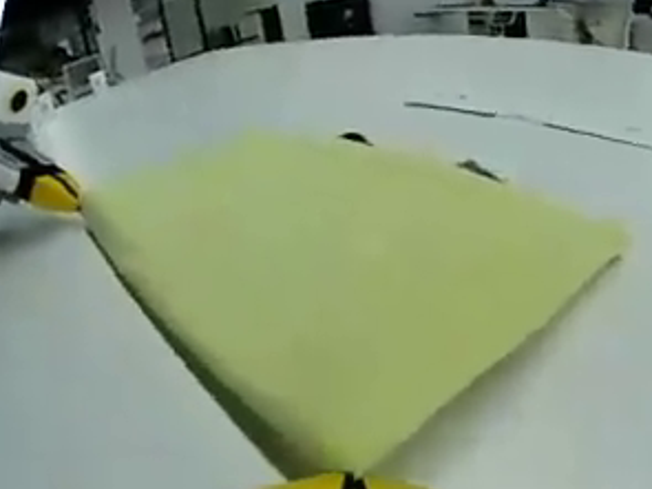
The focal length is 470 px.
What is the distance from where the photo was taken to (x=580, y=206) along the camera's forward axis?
0.818 ft

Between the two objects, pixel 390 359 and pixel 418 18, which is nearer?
pixel 390 359

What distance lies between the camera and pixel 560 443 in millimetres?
125

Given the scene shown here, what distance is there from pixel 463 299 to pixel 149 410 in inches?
5.27

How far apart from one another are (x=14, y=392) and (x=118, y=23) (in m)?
6.222

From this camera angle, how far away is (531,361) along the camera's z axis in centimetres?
15.7

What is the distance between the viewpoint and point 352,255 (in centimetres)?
22.3

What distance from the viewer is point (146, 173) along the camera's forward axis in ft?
1.371

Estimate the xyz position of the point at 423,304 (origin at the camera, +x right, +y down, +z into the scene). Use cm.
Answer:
(3.9, 2.4, 18.2)

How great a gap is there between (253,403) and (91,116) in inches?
40.46

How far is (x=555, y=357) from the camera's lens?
15.7 cm

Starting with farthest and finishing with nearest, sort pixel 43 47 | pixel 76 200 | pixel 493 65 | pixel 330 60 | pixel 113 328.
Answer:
pixel 43 47
pixel 330 60
pixel 493 65
pixel 76 200
pixel 113 328

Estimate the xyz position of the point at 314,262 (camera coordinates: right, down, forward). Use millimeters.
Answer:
(-5, 9, 225)

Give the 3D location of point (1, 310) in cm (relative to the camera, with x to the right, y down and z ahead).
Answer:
(-22.1, 4.3, 25.9)

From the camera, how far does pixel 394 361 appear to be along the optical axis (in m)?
0.157

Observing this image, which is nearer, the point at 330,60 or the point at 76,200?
the point at 76,200

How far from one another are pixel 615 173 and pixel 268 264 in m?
0.246

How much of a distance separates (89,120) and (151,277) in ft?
2.715

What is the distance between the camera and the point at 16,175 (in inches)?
13.64

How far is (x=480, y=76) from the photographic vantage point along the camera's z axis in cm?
58.9

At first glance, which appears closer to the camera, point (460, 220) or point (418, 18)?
point (460, 220)

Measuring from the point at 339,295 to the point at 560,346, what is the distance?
93 mm

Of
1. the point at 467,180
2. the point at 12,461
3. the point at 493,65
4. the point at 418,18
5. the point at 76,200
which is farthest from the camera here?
the point at 418,18
